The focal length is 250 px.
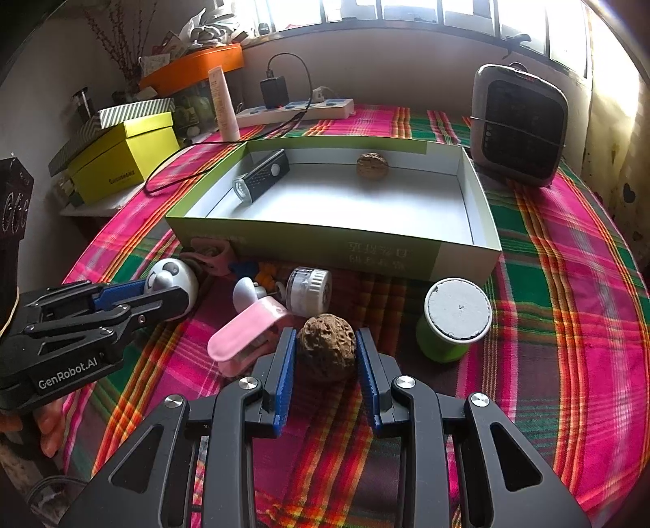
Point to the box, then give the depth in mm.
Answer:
(284, 239), 154 mm

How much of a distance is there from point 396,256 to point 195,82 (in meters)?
0.584

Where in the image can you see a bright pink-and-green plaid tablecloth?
(569, 284)

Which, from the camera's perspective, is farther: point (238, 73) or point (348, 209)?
point (238, 73)

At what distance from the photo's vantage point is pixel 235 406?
0.215 feet

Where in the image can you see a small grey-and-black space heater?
[520, 126]

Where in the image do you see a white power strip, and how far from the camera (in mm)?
(293,109), 390 mm

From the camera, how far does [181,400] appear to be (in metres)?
0.064

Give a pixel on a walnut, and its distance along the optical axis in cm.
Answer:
(326, 349), 10.1 cm

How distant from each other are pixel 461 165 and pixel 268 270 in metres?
0.198

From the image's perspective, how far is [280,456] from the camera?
9.4cm

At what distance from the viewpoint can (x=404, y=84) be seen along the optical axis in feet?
1.407

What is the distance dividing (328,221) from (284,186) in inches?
2.97

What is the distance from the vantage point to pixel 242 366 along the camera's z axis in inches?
4.61

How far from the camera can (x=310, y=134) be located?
32.9 centimetres

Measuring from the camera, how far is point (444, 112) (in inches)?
15.92

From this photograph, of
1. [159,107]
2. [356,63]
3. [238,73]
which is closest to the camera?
[159,107]

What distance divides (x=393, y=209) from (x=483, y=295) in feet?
0.369

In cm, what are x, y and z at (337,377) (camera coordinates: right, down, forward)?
(0.6, 4.6, 10.3)

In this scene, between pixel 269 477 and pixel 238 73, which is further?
pixel 238 73

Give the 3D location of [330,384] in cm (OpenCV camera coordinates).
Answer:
(0.3, 5.6, 11.6)

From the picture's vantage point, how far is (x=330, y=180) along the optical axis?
0.232 meters
